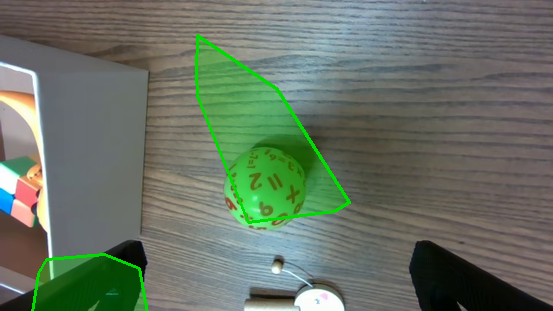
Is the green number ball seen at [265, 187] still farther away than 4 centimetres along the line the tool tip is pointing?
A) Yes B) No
A

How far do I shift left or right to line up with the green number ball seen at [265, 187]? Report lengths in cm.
Left by 0.6 centimetres.

